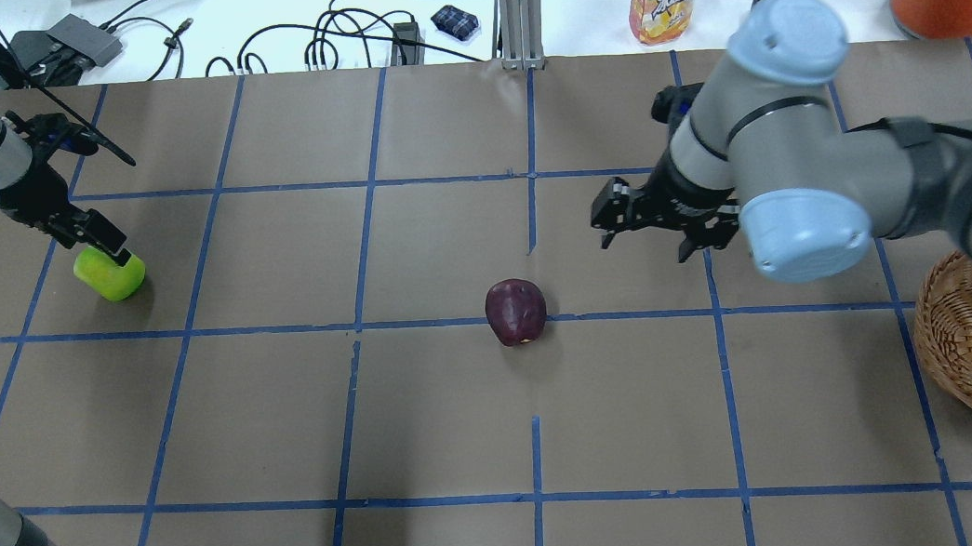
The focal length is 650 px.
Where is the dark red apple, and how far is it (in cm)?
(515, 309), 81.6 cm
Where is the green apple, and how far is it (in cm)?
(96, 270), 86.6 cm
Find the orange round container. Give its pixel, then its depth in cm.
(920, 16), 111.3 cm
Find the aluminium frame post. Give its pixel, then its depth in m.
(522, 46), 1.023 m
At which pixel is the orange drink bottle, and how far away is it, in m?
(652, 19), 1.136 m
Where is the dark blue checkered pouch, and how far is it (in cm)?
(452, 20), 120.8 cm
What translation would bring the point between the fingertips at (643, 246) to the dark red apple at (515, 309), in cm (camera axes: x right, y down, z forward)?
-14.6, 6.9, 7.4
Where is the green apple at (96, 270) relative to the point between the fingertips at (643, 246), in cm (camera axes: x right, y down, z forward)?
-70.6, 1.5, 12.4
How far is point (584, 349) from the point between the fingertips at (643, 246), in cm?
17.9
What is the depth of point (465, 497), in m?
0.790
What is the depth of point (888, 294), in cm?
87.0
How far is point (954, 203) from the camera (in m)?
0.424
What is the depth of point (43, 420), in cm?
86.6
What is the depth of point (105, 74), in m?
1.231
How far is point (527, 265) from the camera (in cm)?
91.7
